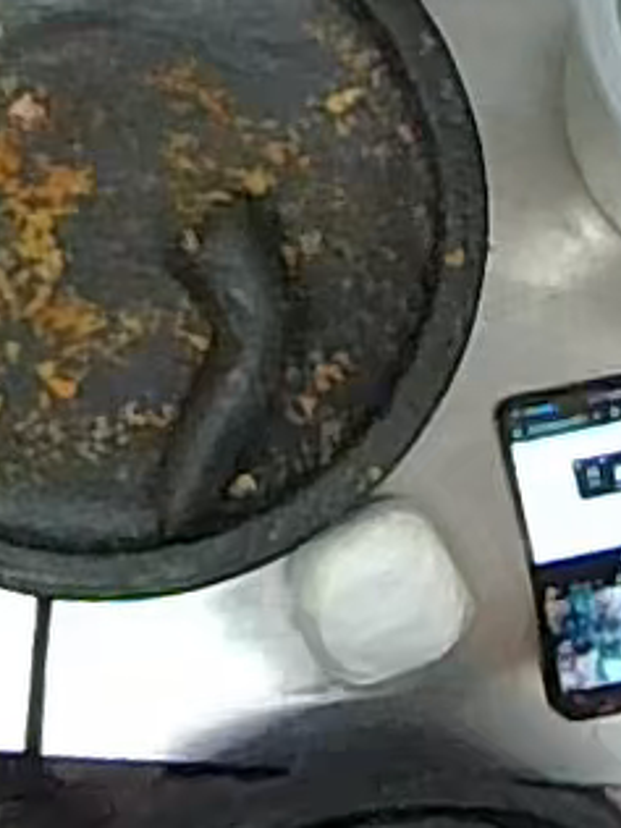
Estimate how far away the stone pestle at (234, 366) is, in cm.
71.1
